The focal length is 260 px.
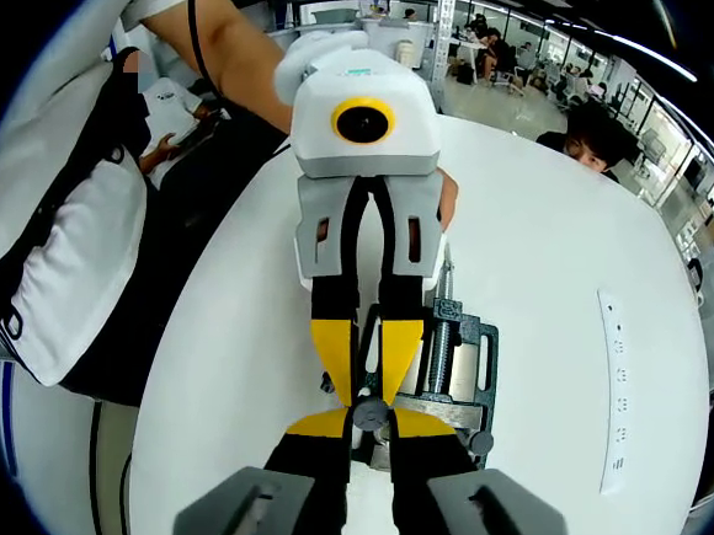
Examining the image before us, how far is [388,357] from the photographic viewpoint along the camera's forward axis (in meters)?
0.125

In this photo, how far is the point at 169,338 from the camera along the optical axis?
246 millimetres

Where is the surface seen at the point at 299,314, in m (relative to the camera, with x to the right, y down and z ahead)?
(-0.059, 0.048, 0.261)

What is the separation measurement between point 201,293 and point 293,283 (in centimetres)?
12.3

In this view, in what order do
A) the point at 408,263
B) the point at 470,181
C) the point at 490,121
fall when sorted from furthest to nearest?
1. the point at 490,121
2. the point at 470,181
3. the point at 408,263

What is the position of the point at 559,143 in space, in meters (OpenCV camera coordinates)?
(0.652, -0.429, 0.589)

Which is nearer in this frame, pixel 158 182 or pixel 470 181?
pixel 470 181

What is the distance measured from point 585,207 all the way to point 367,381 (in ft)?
1.721

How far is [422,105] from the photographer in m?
0.094

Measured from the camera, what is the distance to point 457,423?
0.160 m

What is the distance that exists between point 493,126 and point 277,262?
262.5 cm

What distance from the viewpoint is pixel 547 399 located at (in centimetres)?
19.4

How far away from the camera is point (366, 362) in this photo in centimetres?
23.0

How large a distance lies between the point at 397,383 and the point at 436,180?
0.376 feet

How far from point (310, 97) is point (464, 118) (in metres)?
2.623

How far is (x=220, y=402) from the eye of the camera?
0.209 meters

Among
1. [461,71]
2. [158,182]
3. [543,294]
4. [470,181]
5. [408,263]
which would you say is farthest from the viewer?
[461,71]

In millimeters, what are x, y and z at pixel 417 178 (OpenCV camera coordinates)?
(34, -52, 142)

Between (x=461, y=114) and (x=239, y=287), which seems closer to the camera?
(x=239, y=287)

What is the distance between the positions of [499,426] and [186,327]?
13.95 inches

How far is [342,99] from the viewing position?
9.2cm

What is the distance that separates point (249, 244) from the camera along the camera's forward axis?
0.318 m

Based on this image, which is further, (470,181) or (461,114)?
(461,114)
